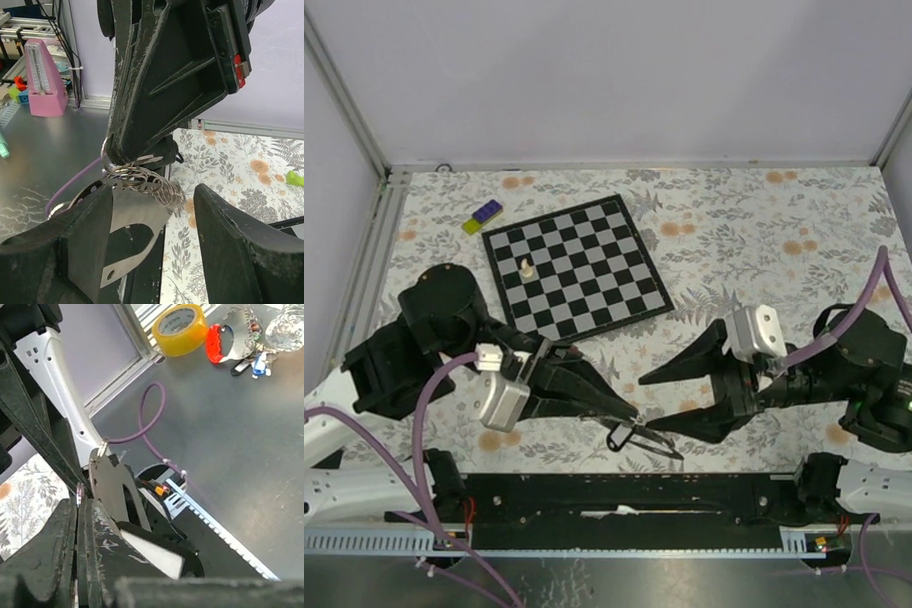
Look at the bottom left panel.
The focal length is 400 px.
Quick one: depth of the spot at x=260, y=347 in mm?
Close to 740 mm.
Please tell me the depth of the spot at x=182, y=394 as seen from the camera. [mm]
Its depth is about 761 mm.
Work out which of the spot at x=101, y=326 and the spot at x=153, y=520 is closer to the camera.
Should be the spot at x=153, y=520.
quick check: the spot at x=182, y=468 or the spot at x=117, y=427 closer to cam?
the spot at x=182, y=468
How much distance separates the camera from the spot at x=244, y=408 in mm?
Somewhere near 685 mm.
